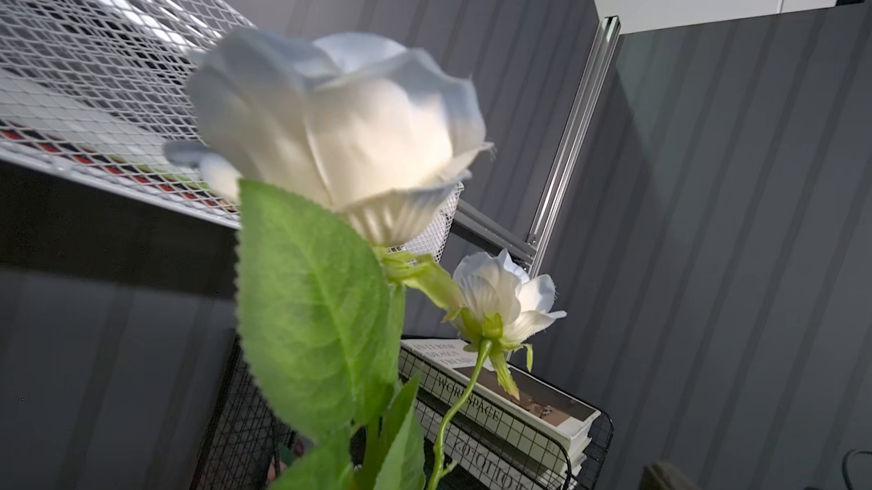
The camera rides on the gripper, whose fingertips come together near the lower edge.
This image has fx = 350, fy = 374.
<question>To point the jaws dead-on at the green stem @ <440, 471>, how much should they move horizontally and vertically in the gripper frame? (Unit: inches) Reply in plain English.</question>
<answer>Move 0.8 inches to the left and 4.7 inches down.</answer>
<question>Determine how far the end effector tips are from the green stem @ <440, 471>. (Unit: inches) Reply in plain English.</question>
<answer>I'd put it at 6.0 inches.</answer>
